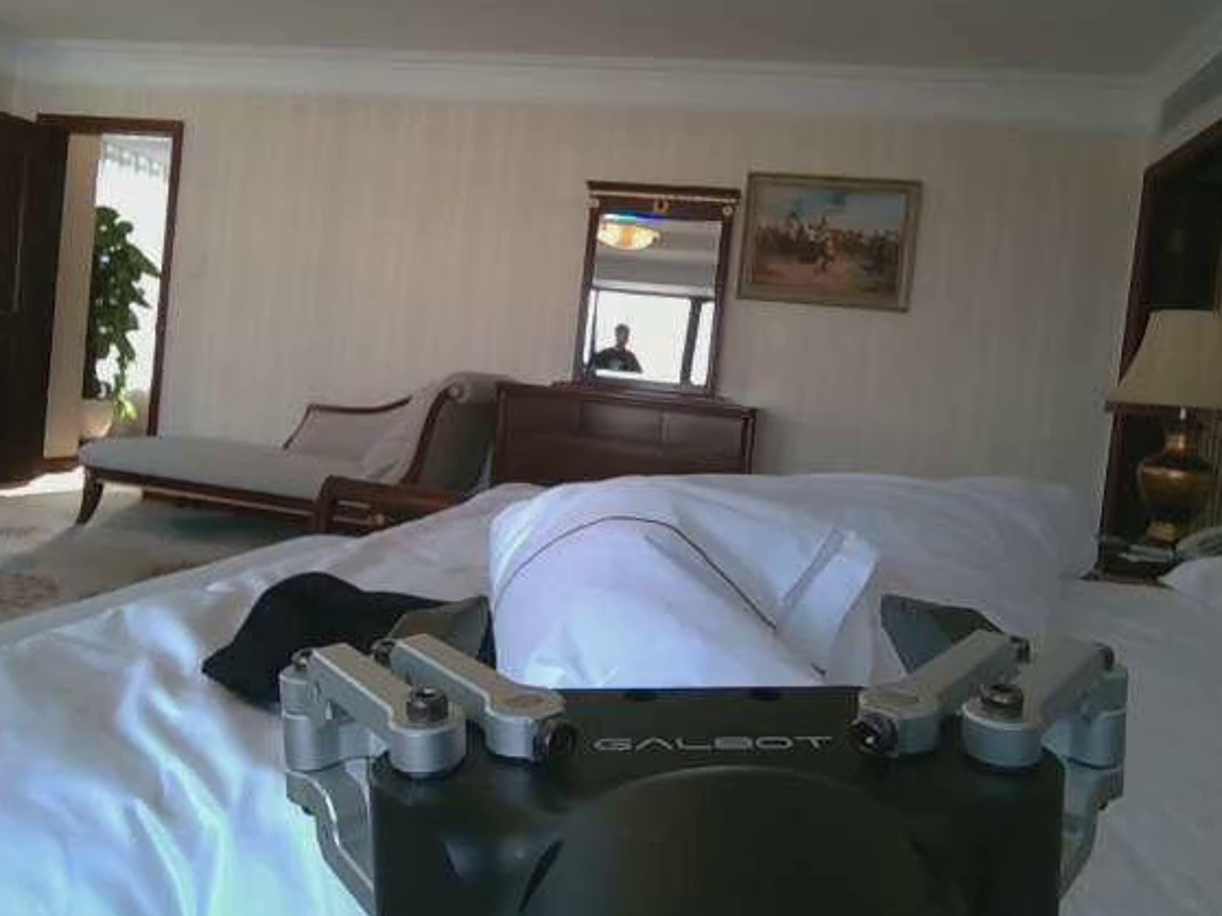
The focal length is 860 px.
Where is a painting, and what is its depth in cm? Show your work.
Location: (827, 241)
Edges: (743, 233), (913, 246)
Apparent size = √((913 − 743)² + (246 − 233)²) = 170 px
True size ≈ 77.9 cm
Depth = focal length × true size ÷ apparent size = 860 × 77.9 ÷ 170 = 394.1 cm
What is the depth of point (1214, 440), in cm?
277.0
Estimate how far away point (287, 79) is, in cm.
449.6
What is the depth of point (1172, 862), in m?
0.73
